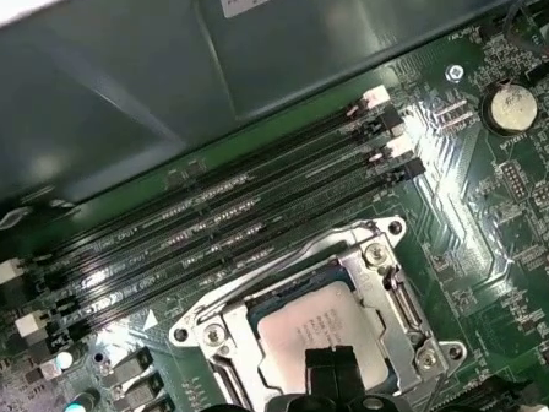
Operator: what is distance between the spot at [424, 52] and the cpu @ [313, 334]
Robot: roughly 12.3 cm
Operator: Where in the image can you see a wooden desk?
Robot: No wooden desk in view, so I can't say.
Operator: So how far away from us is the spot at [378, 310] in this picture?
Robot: roughly 18.8 cm
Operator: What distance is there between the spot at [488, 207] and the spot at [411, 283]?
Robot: roughly 4.5 cm
